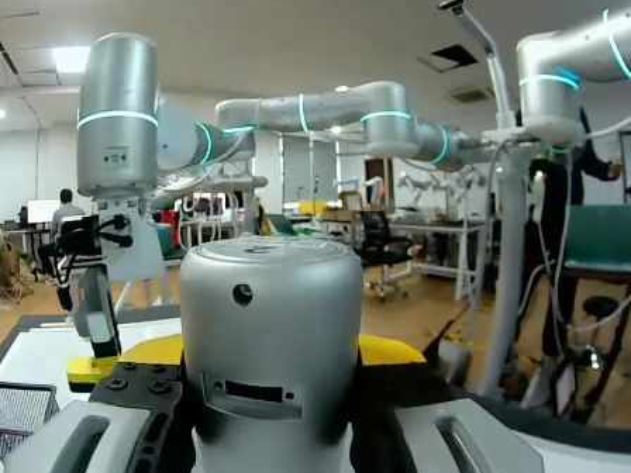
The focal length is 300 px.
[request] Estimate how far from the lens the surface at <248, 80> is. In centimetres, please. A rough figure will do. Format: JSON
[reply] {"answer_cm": 339}
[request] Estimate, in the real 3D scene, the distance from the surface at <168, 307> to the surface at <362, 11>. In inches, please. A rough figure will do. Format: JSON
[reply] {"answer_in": 102}
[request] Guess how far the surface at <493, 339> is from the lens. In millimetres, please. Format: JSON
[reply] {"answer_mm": 893}
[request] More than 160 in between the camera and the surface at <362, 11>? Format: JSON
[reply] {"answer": false}
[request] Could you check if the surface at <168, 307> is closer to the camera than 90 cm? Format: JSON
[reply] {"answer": true}
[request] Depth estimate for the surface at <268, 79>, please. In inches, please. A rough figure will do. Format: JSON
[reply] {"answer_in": 134}
